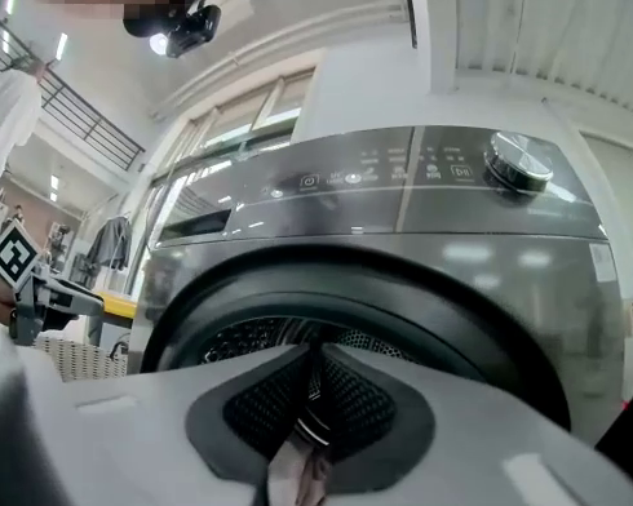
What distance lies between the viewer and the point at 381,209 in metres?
0.151

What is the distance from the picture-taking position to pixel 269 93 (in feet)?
8.508

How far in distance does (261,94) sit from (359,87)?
241.2 cm

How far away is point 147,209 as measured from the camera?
2.823m

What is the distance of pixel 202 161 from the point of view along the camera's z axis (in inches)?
98.64

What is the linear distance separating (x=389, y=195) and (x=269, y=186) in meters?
0.130

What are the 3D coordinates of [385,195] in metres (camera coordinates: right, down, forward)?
(0.058, -0.048, 0.155)

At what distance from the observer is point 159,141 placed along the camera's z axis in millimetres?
3222

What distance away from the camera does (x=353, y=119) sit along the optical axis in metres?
1.330

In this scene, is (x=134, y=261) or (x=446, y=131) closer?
(x=446, y=131)

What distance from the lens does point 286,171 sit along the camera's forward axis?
21.1 cm

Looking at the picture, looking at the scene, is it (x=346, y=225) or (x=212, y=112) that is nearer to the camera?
(x=346, y=225)

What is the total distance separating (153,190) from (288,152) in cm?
434.5

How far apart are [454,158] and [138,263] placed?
3.466 m

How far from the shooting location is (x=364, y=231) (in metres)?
0.148

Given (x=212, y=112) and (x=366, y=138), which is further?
(x=212, y=112)

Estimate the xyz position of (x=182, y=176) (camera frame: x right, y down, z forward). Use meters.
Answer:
(-2.168, -1.233, 2.683)

